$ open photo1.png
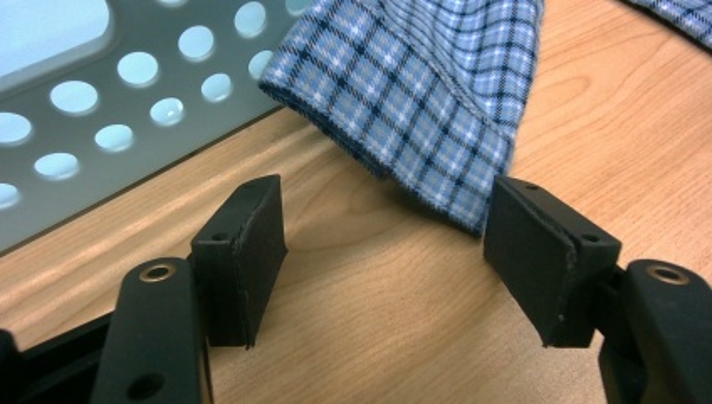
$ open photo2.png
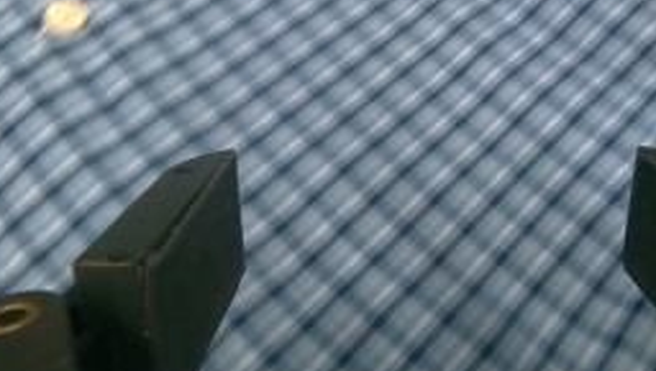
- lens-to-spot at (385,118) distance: 14.9 cm
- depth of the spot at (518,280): 13.4 cm
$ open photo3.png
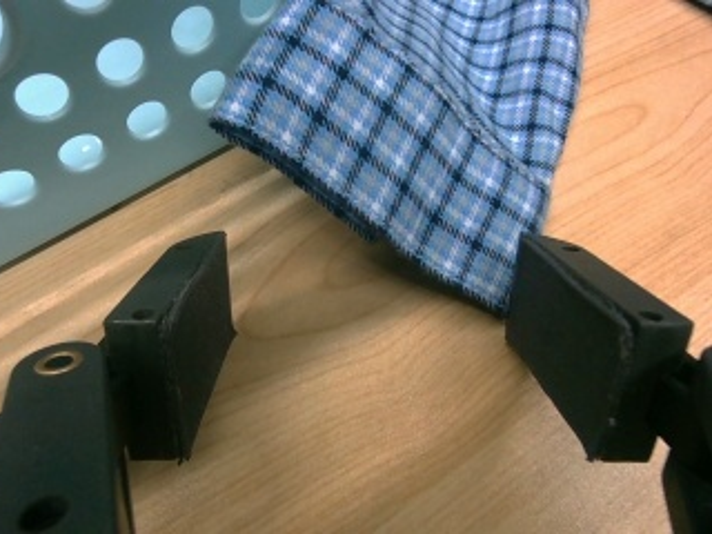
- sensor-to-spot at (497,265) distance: 10.6 cm
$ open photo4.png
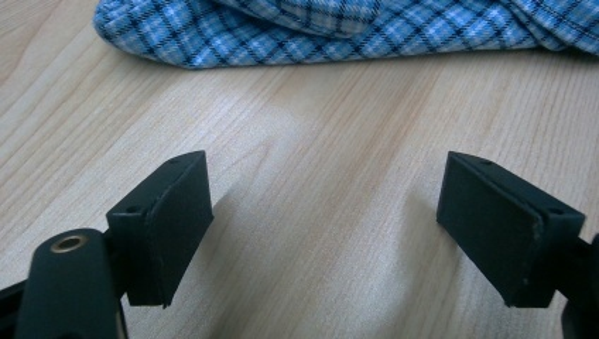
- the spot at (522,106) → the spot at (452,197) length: 7.3 cm
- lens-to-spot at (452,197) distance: 9.0 cm
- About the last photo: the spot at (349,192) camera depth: 11.3 cm
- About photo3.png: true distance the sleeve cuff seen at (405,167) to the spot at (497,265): 2.9 cm
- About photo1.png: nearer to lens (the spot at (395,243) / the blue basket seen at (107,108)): The blue basket seen at (107,108)
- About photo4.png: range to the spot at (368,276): 10.1 cm
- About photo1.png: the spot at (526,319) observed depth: 10.3 cm
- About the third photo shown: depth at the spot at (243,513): 9.3 cm
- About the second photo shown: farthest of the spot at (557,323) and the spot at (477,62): The spot at (477,62)
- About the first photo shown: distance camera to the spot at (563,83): 14.0 cm
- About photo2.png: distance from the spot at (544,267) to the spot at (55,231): 11.7 cm
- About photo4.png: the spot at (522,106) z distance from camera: 13.0 cm
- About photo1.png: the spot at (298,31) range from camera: 9.3 cm
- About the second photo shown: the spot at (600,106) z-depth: 15.1 cm
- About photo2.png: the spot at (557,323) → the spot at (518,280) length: 1.3 cm
